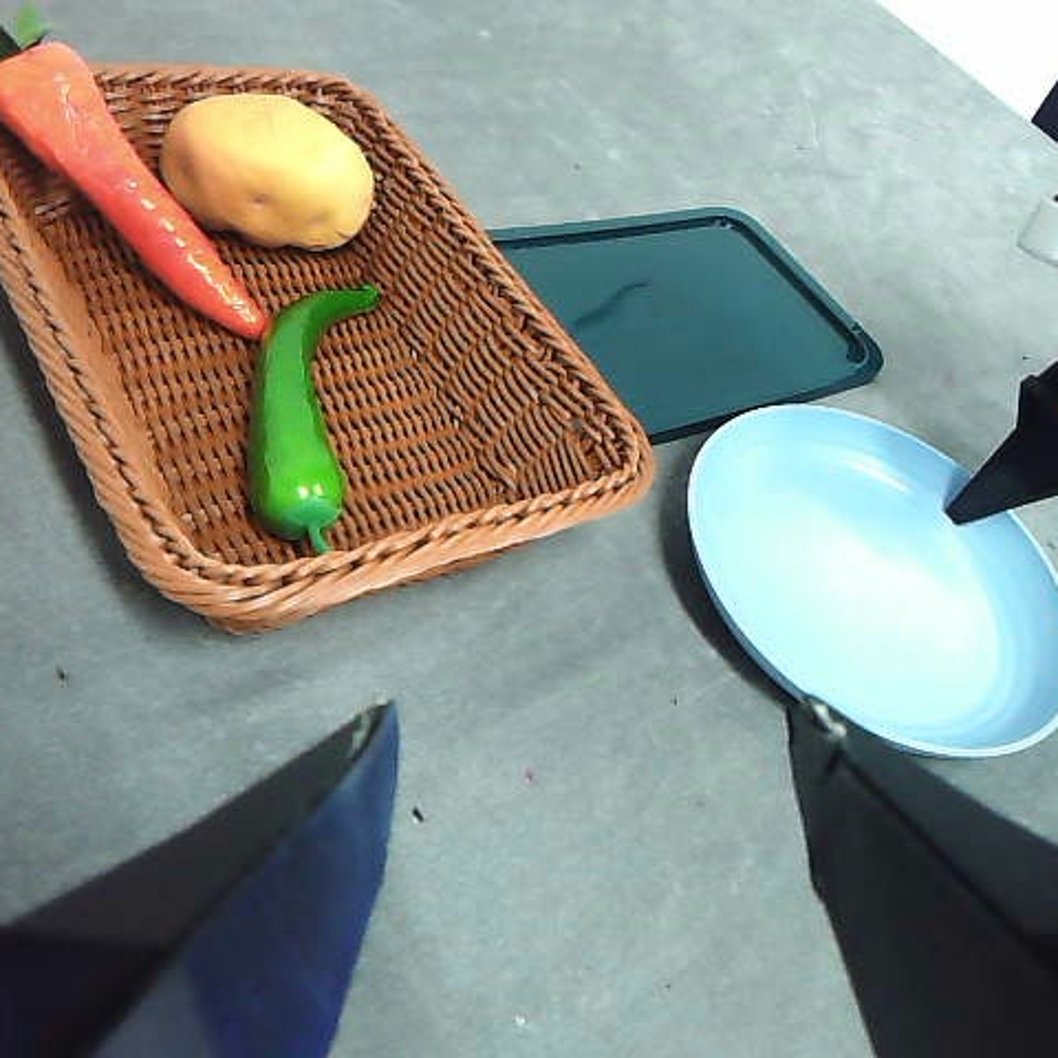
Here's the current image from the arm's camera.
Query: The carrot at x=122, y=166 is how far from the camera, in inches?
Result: 15.6 inches.
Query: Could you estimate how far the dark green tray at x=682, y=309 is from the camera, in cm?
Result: 57.4 centimetres.
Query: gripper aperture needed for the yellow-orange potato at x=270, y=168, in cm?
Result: 6.4 centimetres.
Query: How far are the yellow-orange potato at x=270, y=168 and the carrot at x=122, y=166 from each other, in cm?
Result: 5.9 centimetres.
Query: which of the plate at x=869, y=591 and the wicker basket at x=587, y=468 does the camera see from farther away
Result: The plate.
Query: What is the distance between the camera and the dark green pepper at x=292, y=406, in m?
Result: 0.374 metres.
